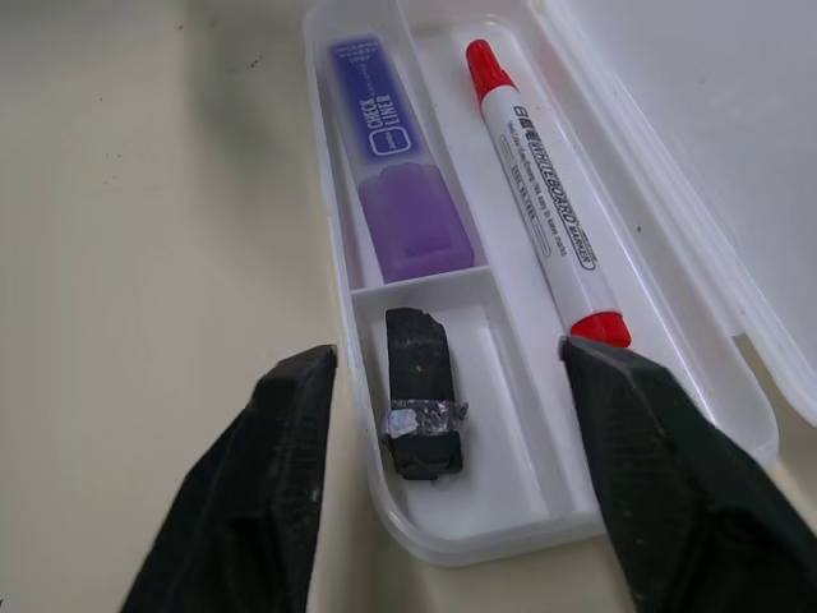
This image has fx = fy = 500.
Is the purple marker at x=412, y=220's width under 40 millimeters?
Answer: yes
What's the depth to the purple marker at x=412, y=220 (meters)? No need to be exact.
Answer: about 0.15 meters
